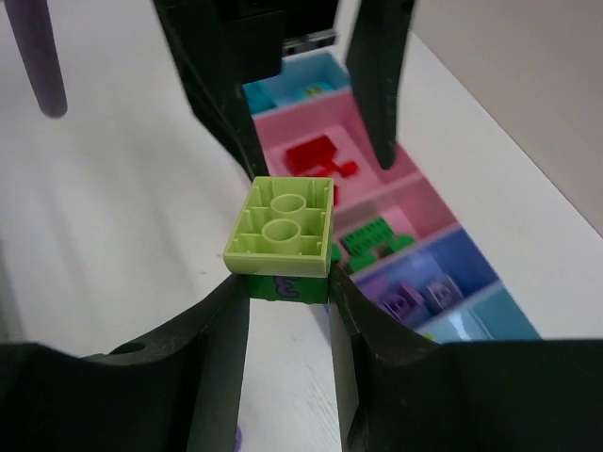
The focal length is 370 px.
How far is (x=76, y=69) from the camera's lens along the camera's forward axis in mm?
530

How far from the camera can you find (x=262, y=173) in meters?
0.187

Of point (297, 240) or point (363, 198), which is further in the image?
point (363, 198)

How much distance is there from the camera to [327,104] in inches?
19.14

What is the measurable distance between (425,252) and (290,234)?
13.71 inches

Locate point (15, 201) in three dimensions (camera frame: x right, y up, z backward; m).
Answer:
(-0.337, 0.032, -0.431)

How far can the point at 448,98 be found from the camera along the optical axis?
0.609 m

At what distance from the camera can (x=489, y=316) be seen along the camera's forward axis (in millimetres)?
421

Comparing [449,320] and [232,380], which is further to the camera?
[449,320]

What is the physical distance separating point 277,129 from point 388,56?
31.1cm

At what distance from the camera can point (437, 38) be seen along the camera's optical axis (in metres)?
0.635

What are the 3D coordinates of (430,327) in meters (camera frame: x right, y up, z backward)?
(0.123, -0.096, -0.360)

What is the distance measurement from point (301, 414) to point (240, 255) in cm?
31.2

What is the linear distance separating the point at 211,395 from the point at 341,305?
4.2 centimetres

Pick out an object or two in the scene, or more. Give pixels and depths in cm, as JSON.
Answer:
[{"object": "darker green brick", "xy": [287, 285], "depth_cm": 13.3}, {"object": "yellow-green brick", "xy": [281, 226], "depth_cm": 13.0}]

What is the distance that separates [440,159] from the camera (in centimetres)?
54.9

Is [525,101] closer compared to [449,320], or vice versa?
[449,320]

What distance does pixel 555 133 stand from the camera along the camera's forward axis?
52.5 centimetres
